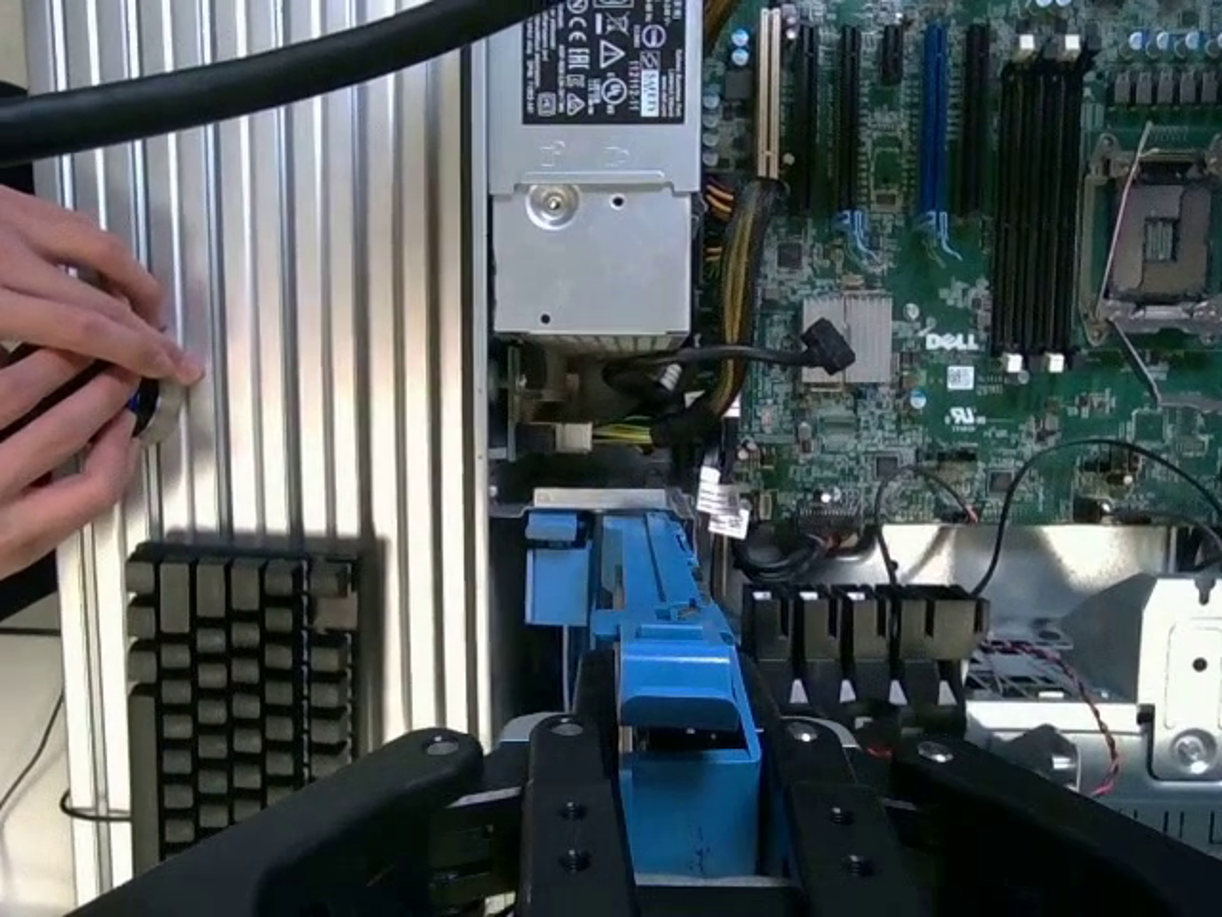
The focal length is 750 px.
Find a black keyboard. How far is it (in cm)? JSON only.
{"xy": [243, 650], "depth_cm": 39.0}
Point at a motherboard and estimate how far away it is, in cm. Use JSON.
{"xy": [999, 170], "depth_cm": 37.0}
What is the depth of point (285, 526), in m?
0.42
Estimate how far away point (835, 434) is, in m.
0.39
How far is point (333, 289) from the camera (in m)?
0.41
